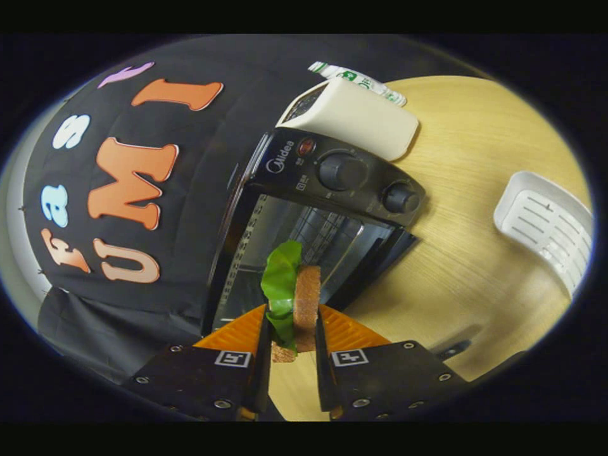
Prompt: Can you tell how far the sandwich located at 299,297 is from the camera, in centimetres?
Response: roughly 11.7 cm

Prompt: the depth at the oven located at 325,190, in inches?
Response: roughly 6.1 in

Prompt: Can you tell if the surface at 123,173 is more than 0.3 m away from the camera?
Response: yes

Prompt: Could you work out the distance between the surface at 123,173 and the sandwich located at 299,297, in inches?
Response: roughly 30.4 in

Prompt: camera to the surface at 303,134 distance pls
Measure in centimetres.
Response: roughly 12.9 cm

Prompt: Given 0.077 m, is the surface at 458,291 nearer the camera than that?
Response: no

